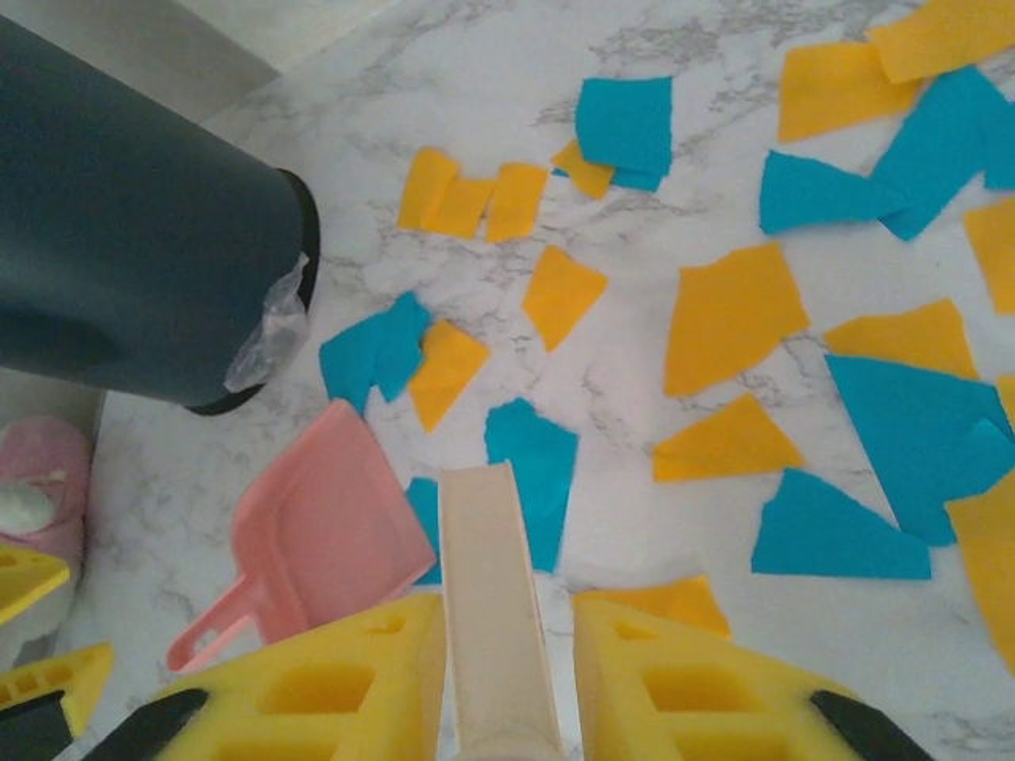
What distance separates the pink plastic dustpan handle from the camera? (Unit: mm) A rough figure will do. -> 419mm
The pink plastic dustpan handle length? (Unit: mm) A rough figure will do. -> 81mm
